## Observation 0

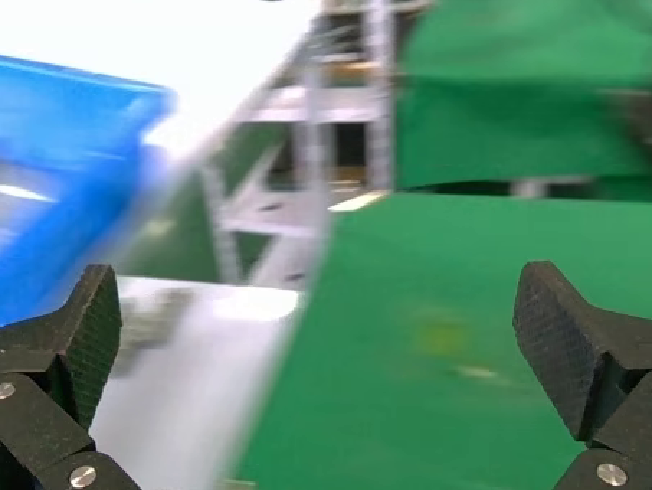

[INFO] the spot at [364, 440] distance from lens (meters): 0.55
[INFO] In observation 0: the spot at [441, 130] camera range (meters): 1.34
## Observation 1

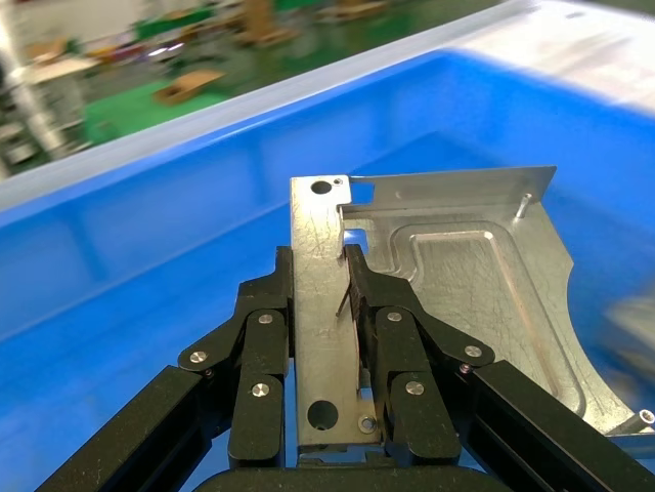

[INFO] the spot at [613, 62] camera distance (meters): 0.54
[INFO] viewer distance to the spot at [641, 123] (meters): 0.29
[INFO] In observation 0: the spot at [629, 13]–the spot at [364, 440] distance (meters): 1.37
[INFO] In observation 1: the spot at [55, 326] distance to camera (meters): 0.27
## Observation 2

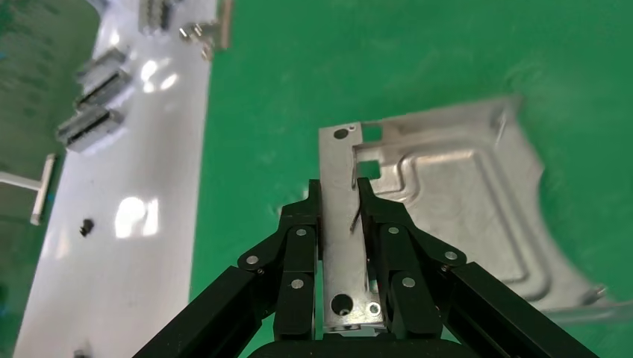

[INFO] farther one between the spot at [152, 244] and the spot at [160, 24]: spot at [160, 24]
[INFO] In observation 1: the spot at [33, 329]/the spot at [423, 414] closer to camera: spot at [423, 414]
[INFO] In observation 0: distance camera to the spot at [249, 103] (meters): 0.53
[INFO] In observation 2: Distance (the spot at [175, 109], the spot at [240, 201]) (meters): 0.34
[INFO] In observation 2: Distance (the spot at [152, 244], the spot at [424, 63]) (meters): 0.42
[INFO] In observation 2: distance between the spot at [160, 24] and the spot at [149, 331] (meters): 0.52
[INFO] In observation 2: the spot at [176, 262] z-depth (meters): 0.43
